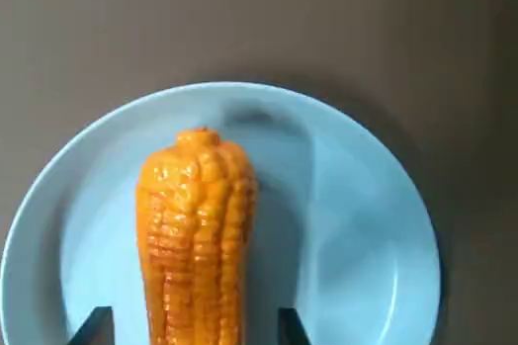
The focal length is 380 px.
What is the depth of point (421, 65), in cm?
16.7
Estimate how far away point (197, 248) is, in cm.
13.0
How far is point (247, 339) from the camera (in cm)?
18.3
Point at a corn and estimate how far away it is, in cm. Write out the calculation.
Position in the image: (196, 189)
Edges: (142, 274), (243, 274)
Size in pixels = 243 - 142 = 101 px
Actual size ~ 3.6 cm
Depth = focal length * actual size / size in pixels = 380 * 3.6 / 101 = 13.5 cm
